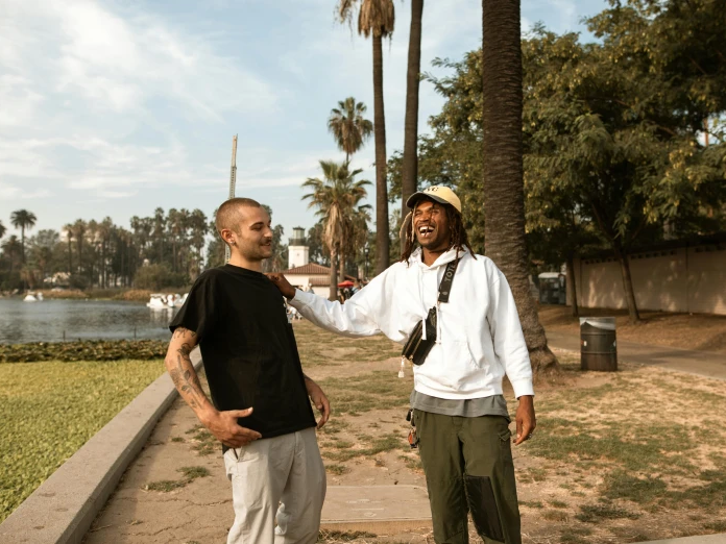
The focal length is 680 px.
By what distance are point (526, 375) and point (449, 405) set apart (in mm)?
371

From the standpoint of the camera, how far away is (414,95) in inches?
772

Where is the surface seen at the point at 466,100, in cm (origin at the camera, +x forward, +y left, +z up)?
(1941, -297, 492)

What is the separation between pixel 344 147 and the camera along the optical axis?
161 feet

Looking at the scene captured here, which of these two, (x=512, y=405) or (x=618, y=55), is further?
(x=618, y=55)

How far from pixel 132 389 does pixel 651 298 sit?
21176 mm

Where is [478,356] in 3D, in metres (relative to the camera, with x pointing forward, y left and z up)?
(2.97, -0.50, -0.37)

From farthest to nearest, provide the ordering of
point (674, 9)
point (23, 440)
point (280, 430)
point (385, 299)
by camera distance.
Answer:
point (674, 9), point (23, 440), point (385, 299), point (280, 430)

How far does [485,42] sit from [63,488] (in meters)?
8.31

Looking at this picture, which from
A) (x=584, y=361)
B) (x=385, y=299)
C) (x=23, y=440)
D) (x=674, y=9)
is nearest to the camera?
(x=385, y=299)

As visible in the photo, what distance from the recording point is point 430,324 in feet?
10.0

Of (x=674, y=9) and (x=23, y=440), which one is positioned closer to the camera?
(x=23, y=440)

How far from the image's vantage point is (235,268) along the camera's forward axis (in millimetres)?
2853

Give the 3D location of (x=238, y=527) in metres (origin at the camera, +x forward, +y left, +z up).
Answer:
(2.70, 0.50, -1.03)

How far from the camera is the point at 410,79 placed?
19502 millimetres

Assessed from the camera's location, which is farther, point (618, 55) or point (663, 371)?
point (618, 55)

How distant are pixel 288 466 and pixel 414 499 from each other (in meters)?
2.24

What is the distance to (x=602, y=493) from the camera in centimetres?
514

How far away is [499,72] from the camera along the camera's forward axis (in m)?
9.96

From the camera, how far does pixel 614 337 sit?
11.5 m

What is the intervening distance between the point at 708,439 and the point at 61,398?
26.5ft

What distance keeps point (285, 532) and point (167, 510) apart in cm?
222

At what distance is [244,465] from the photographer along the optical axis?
271 cm
